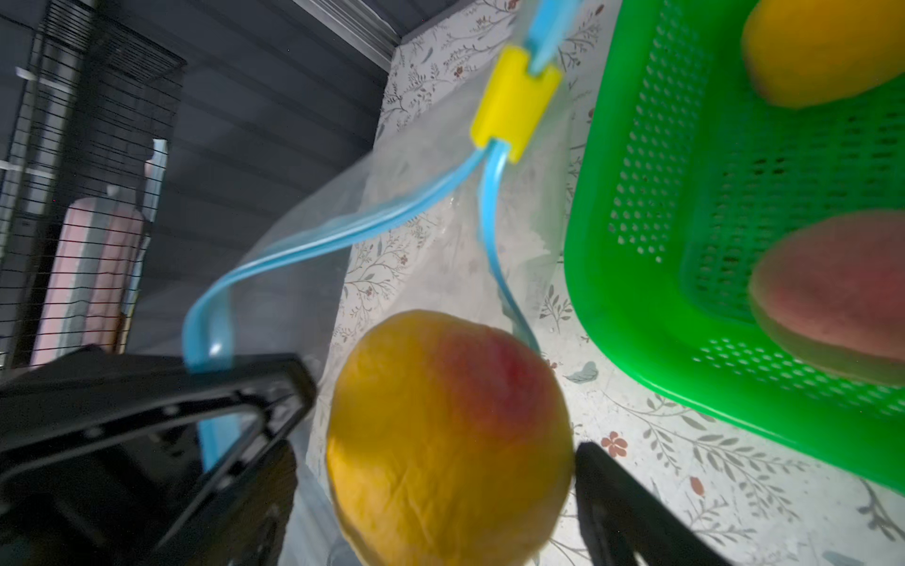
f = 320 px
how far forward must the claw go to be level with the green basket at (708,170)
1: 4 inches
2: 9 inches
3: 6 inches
3
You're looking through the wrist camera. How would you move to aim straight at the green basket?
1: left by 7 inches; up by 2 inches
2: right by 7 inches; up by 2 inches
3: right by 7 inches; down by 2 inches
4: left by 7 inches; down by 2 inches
2
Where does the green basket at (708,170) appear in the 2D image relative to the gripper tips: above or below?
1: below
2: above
2
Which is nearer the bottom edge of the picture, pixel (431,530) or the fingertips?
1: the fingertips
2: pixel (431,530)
2
